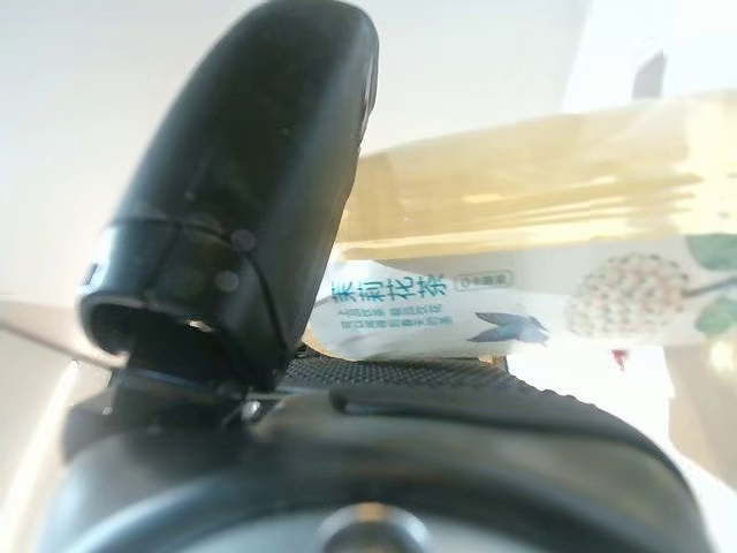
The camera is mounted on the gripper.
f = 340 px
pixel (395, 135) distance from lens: 0.25 m
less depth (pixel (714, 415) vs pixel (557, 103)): pixel (714, 415)
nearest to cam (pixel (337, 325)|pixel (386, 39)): pixel (337, 325)
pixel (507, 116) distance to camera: 0.24 m
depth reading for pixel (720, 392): 0.12 m
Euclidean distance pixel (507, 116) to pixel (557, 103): 0.03 m
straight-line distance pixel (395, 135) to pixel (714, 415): 0.22 m
